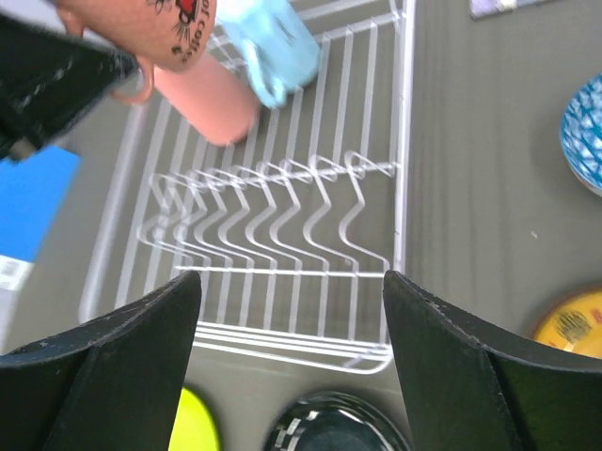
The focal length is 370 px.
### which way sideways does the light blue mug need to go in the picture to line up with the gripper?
right

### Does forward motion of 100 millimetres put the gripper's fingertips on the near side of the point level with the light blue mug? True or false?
True

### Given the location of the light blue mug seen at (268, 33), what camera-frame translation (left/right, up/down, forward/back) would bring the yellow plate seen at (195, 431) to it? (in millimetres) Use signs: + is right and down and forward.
78, -419, -3

